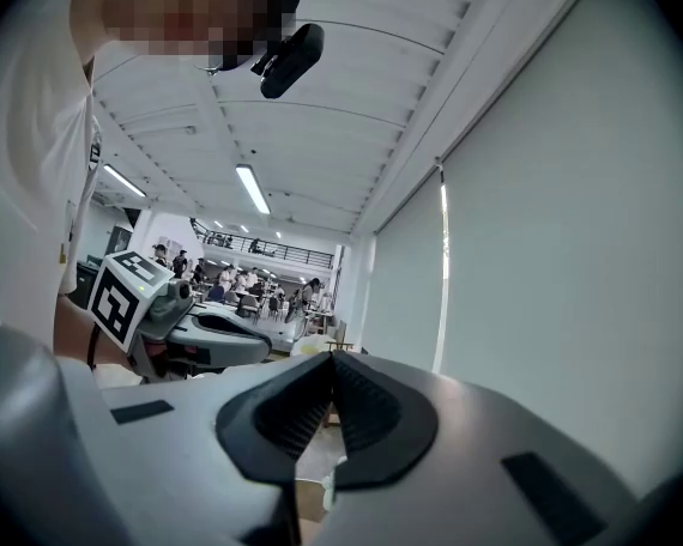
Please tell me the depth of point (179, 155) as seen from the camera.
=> 187.5 cm from the camera.
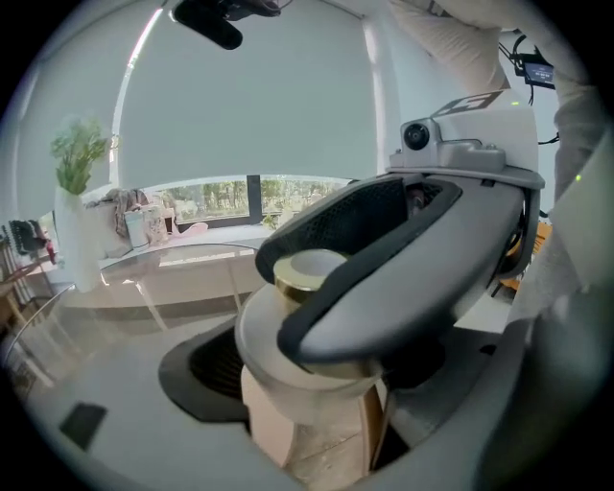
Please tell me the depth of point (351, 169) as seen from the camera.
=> 92.3 cm from the camera.
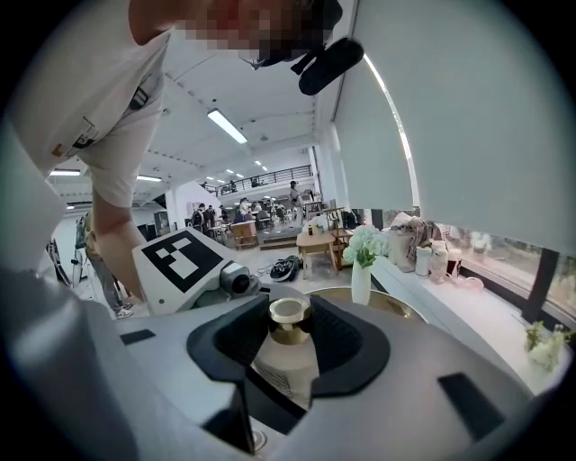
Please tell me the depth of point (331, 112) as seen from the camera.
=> 213.7 cm from the camera.
